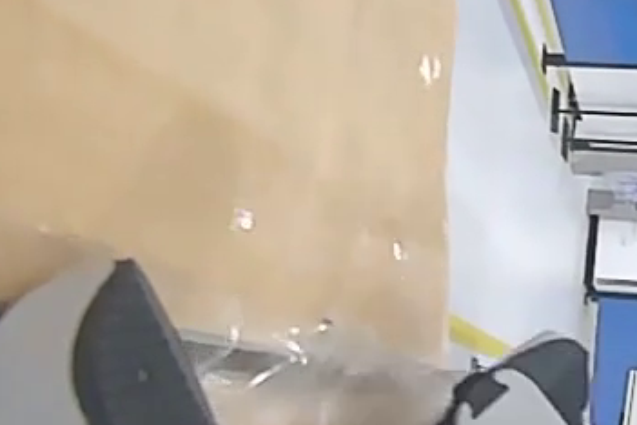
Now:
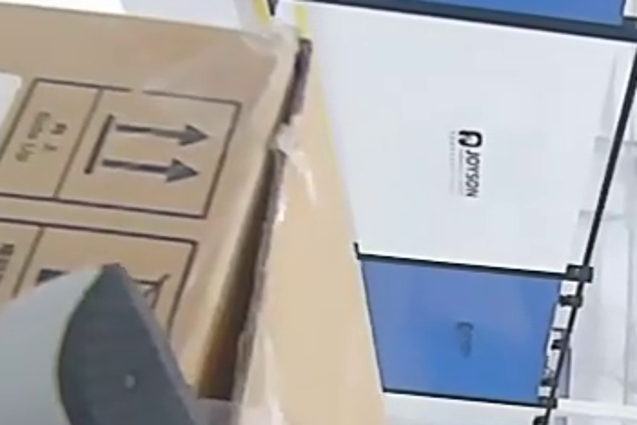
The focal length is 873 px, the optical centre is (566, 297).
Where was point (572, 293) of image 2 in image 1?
out of view
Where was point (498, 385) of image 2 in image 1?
out of view
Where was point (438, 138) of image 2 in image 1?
out of view
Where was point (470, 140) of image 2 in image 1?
out of view
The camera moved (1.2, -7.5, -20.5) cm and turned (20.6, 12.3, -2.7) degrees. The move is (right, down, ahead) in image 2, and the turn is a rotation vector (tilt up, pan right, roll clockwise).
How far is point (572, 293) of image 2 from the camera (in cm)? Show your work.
In image 1: out of view, so can't triangulate
Depth by eye ≈ 414.4 cm
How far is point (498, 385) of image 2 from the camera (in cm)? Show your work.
In image 1: out of view, so can't triangulate
Depth by eye ≈ 505.2 cm
